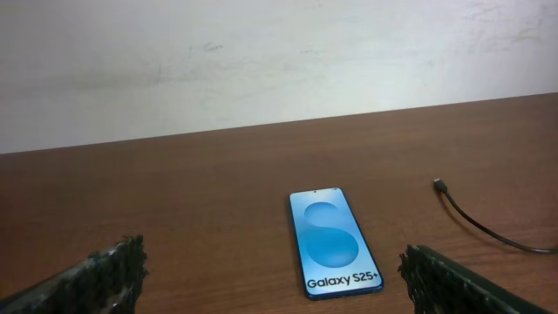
Tell me the horizontal and vertical moves to align the end effector with the phone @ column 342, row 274.
[a] right 6.3 cm; up 15.4 cm [b] left 6.3 cm; up 15.4 cm [c] right 6.3 cm; down 15.4 cm [d] left 6.3 cm; down 15.4 cm
c
Along the direction of approach, how far does the phone lie ahead of the tips?
[a] 18.2 cm [b] 9.1 cm [c] 12.9 cm
c
